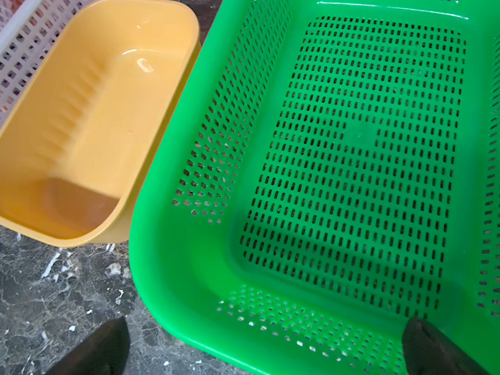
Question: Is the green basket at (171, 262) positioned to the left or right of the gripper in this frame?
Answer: left

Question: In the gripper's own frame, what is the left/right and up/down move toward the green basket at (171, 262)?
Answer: 62 millimetres left and 43 millimetres down

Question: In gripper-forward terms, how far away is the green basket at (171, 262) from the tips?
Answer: about 77 millimetres

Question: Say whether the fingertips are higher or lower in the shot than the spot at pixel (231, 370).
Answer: higher

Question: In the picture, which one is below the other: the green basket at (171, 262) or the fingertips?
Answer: the fingertips

